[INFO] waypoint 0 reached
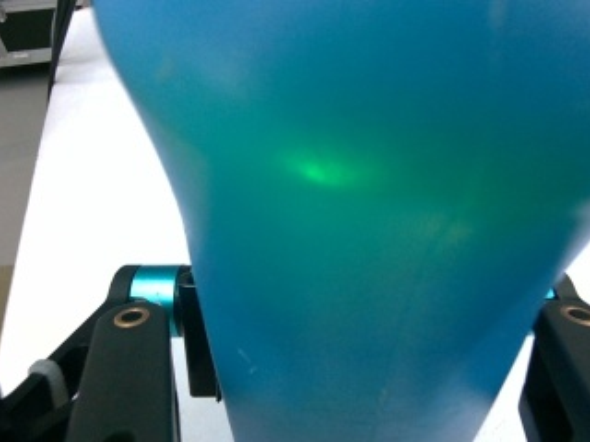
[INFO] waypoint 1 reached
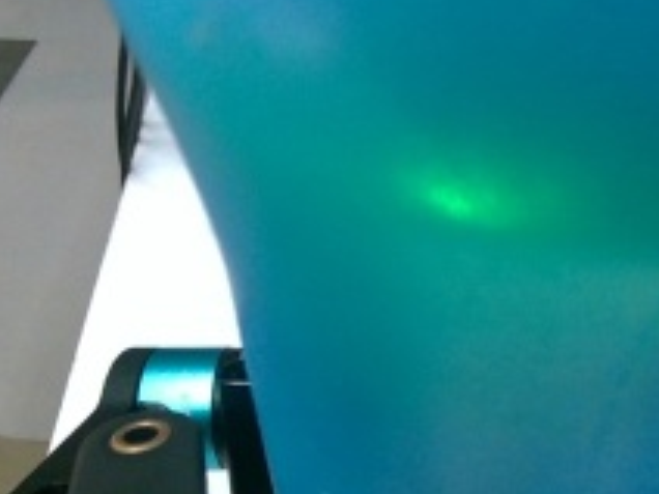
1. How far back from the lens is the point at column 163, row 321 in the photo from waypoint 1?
0.309 metres
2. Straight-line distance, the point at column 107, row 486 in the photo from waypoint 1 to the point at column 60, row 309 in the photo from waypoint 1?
1.147 metres
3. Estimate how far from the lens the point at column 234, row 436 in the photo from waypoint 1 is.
0.088 metres
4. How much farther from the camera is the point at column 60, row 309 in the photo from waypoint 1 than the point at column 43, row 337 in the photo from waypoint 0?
0.946 metres
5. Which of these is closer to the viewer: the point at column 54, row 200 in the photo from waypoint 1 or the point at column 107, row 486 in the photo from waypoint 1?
The point at column 107, row 486 in the photo from waypoint 1
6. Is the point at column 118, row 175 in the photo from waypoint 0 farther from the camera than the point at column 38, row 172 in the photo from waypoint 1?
No
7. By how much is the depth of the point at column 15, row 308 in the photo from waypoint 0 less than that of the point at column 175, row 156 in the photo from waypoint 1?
0.188 metres
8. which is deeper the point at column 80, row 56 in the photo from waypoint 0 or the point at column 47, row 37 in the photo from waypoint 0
The point at column 47, row 37 in the photo from waypoint 0
